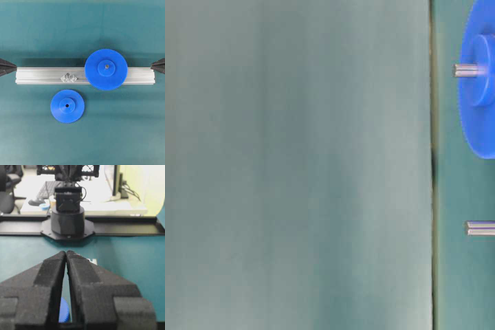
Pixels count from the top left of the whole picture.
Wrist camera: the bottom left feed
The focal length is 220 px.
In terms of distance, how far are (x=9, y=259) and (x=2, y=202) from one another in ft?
3.966

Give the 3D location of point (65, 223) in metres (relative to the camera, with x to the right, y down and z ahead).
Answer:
(-0.054, -0.079, 0.728)

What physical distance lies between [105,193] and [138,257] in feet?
2.375

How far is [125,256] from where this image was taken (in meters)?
0.727

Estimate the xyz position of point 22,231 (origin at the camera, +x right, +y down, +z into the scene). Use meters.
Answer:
(-0.230, -0.063, 0.854)

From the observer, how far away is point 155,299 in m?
0.555

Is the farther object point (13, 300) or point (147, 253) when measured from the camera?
point (147, 253)

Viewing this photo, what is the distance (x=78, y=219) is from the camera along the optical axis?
2.400 ft

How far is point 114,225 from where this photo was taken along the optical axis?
93.6 cm

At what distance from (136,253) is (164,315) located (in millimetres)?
264

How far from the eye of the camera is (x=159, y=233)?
0.877 metres

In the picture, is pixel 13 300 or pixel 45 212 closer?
pixel 13 300

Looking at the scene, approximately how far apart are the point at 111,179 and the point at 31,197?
0.479 m

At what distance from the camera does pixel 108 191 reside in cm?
140.3

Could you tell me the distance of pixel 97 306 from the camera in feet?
0.243

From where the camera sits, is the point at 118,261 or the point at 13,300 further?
the point at 118,261

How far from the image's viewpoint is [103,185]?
153.0cm
